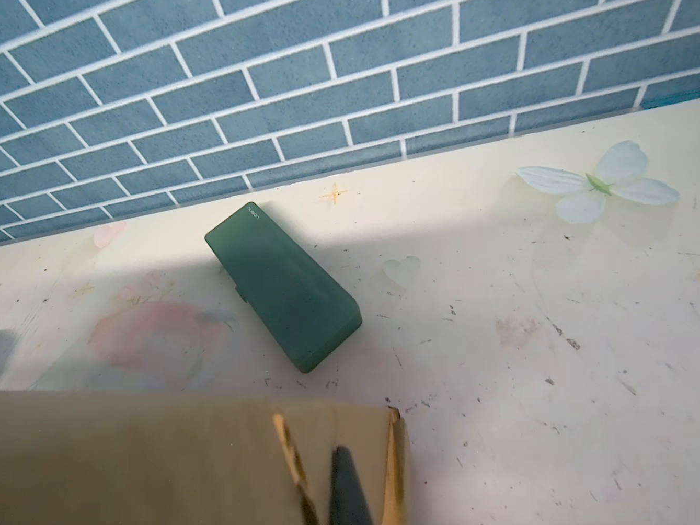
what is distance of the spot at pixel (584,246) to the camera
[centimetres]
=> approximately 30.4 centimetres
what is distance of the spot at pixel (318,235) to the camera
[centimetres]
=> approximately 38.1 centimetres
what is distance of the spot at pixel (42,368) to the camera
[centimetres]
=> approximately 35.7 centimetres
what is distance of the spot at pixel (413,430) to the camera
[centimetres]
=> approximately 24.6 centimetres
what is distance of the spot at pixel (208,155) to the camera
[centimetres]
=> approximately 46.2 centimetres
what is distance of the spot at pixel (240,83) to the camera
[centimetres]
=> approximately 39.1 centimetres
